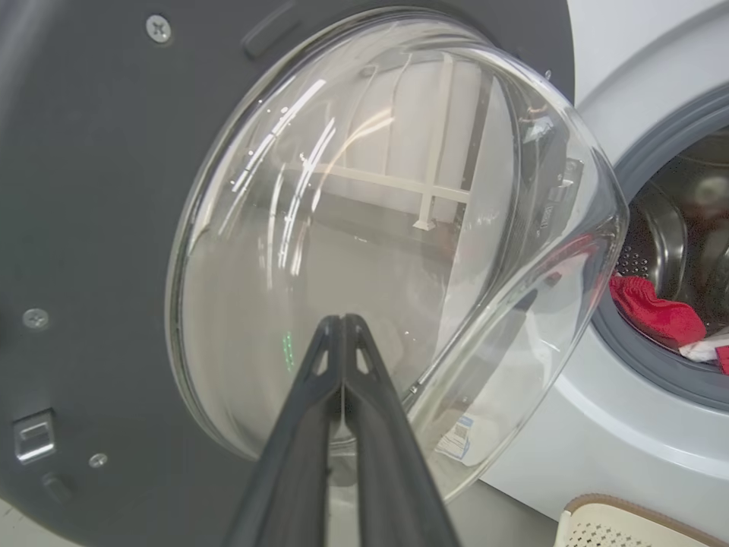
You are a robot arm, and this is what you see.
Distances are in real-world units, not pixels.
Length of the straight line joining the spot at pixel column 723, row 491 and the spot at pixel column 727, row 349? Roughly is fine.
17cm
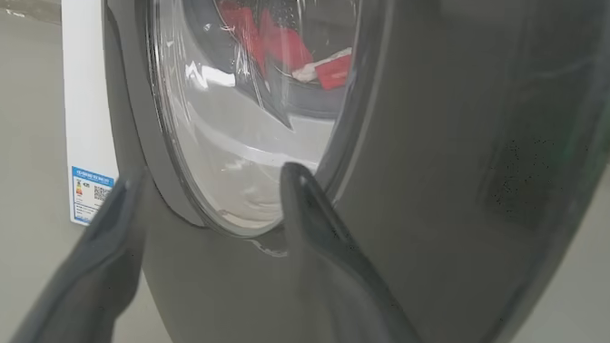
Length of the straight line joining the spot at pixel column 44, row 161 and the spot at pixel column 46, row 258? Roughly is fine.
22cm
